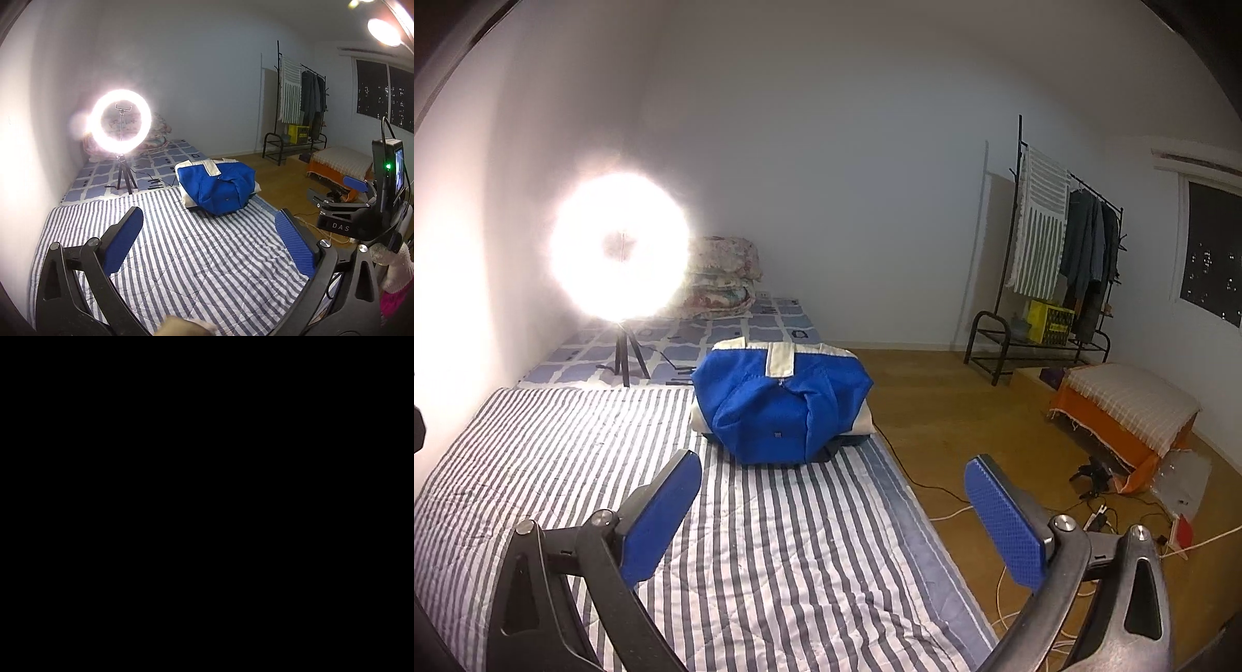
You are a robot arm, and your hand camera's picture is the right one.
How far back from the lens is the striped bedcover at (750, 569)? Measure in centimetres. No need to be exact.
31
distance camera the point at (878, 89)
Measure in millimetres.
1293
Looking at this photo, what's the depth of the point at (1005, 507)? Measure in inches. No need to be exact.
3
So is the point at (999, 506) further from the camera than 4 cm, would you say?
yes
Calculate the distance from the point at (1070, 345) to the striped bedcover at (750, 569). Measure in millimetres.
2280
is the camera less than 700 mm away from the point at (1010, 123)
no
